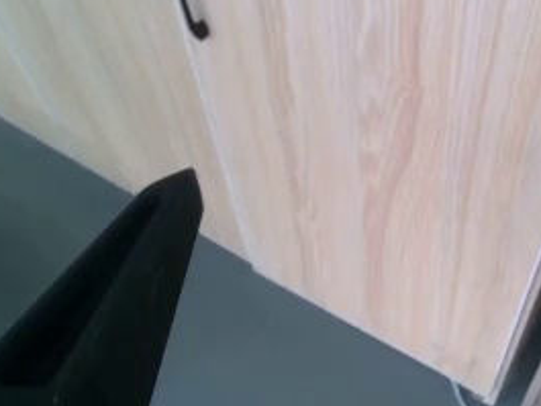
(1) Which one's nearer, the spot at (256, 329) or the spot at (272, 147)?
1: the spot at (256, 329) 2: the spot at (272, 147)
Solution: 2
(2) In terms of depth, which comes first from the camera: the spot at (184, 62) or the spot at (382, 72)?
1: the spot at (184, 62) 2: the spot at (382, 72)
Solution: 2
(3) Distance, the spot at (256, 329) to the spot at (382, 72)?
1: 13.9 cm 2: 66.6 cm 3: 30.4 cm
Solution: 2
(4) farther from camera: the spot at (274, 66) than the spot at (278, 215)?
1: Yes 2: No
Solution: 2
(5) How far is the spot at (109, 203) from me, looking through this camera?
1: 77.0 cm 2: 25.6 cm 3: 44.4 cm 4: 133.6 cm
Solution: 4
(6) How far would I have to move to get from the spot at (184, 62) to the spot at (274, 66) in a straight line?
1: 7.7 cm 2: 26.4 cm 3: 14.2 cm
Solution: 3
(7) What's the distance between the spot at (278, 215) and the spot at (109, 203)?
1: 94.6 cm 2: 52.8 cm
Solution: 2
